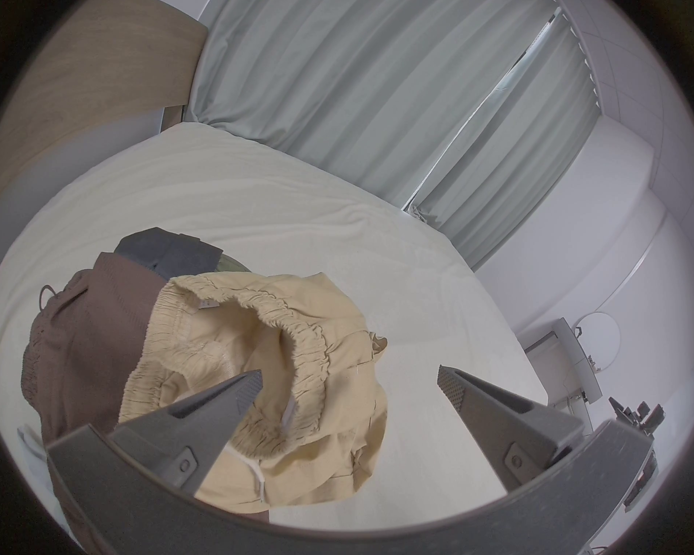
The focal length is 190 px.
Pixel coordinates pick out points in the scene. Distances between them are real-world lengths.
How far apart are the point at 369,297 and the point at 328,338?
0.925 feet

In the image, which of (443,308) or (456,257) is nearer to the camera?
(443,308)

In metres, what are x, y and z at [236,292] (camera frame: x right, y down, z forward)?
(-0.081, 0.011, 0.126)

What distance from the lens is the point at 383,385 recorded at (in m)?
0.27

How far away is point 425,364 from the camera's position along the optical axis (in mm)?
350

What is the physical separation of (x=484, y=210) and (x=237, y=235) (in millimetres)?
1862

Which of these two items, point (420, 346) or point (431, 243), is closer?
point (420, 346)

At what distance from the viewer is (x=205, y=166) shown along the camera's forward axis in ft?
1.32

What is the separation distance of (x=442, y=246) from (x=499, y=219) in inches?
35.56

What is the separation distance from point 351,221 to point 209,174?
451mm

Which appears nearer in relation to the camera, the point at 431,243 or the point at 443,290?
the point at 443,290

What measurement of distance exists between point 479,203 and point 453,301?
1.24 m

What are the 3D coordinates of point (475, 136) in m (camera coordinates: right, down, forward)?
(0.818, -0.902, 0.879)

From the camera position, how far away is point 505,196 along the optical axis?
1.26 m

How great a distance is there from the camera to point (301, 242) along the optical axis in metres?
0.41

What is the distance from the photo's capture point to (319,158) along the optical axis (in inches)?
36.63

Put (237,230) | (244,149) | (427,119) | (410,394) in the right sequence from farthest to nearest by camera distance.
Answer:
1. (427,119)
2. (244,149)
3. (237,230)
4. (410,394)

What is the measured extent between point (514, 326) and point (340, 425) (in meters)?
2.40

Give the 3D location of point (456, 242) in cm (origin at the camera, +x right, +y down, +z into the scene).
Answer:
(103.2, -33.1, 162.4)

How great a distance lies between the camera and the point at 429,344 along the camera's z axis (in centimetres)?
39.6

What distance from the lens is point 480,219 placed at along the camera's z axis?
1.45 meters

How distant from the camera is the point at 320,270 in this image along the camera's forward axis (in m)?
0.37

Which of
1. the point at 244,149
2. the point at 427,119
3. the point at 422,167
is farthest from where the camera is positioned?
the point at 422,167
